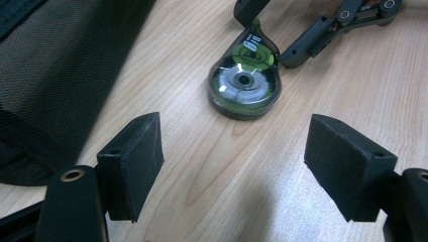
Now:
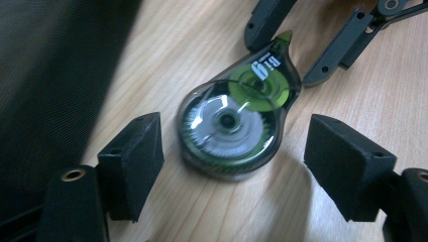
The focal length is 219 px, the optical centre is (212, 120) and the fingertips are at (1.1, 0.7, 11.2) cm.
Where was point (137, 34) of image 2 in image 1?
[141, 40]
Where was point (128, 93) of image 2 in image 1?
[130, 85]
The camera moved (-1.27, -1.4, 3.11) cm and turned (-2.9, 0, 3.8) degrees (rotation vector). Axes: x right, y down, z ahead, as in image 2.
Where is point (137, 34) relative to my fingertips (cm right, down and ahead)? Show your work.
Same point in image 1: (141, 40)
Lens distortion: small
Corrected for the turn = (141, 40) rotated by (2.9, 0, -3.8) degrees = (134, 32)
Disparity in x = 134 - 137 = -3 px, too small to triangulate
Depth ≈ 14.7 cm
Right of the camera = (x - centre x) · depth / focal length = (137 - 212) · 14.7 / 219 = -5.0 cm
Down from the camera = (y - centre y) · depth / focal length = (34 - 120) · 14.7 / 219 = -5.8 cm
From the fingertips = (right, down, depth) - fingertips = (-5.0, -5.8, 14.7) - (1.1, 0.7, 11.2) = (-6.1, -6.5, 3.5) cm
Between the fingers? no
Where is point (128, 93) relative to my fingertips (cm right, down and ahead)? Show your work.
Same point in image 1: (130, 85)
Lens distortion: small
Corrected for the turn = (130, 85) rotated by (2.9, 0, -3.8) degrees = (127, 79)
Disparity in y = 79 - 93 = -14 px
Pixels from centre = 79 - 120 = -41 px
Depth = (focal length · move down - pixels from centre · move ahead) / disparity = (219 · (-1.4) - (-41) · 3.11) / (-14) = (-306.6 - (-127.51)) / (-14) = -179.09 / (-14) = 12.8 cm
Right of the camera = (x - centre x) · depth / focal length = (128 - 212) · 12.8 / 219 = -4.9 cm
Down from the camera = (y - centre y) · depth / focal length = (93 - 120) · 12.8 / 219 = -1.6 cm
From the fingertips = (right, down, depth) - fingertips = (-4.9, -1.6, 12.8) - (1.1, 0.7, 11.2) = (-6.0, -2.3, 1.6) cm
Between the fingers? no
